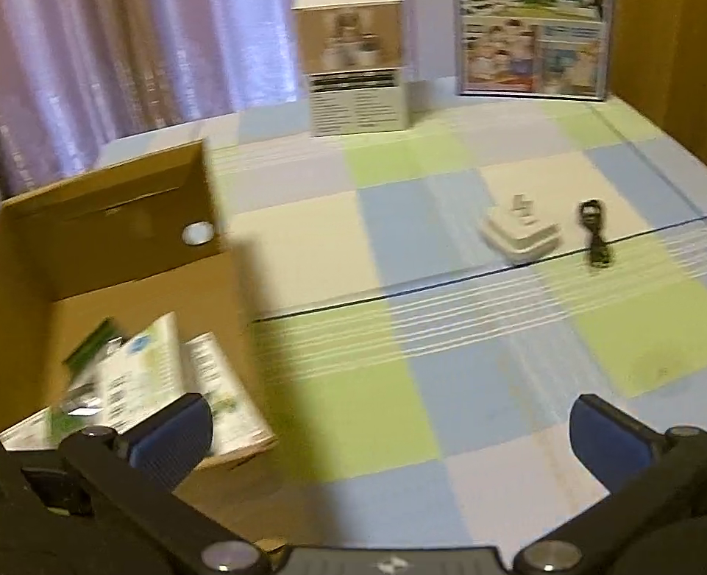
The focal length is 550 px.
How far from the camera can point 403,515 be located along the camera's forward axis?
330 mm

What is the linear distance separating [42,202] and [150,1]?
1161mm

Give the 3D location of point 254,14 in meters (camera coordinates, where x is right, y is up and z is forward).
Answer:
(-0.301, 0.795, 1.455)

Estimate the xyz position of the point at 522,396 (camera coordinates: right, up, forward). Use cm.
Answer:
(12.4, -8.2, 38.8)

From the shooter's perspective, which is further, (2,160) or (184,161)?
(2,160)

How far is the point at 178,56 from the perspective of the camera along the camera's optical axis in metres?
1.454

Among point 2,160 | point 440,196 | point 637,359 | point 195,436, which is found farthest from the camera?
point 2,160

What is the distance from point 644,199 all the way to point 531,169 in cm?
14.0

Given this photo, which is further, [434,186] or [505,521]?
[434,186]

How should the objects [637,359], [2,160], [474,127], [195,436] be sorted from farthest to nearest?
[2,160]
[474,127]
[637,359]
[195,436]

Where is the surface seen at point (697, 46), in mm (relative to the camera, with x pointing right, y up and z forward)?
(700, 492, 884)

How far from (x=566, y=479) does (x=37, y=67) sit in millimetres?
1676

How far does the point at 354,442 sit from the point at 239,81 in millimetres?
1479

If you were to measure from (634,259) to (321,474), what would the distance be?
13.97 inches

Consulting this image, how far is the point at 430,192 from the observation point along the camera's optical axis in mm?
600

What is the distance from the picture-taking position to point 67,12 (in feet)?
4.160

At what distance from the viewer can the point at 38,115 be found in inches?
56.35

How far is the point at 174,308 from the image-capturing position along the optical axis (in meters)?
0.498

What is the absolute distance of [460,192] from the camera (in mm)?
594

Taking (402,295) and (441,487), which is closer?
(441,487)

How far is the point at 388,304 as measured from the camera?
0.479 m

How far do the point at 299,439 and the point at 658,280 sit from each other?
0.353 m

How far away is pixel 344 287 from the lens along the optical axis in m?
0.500
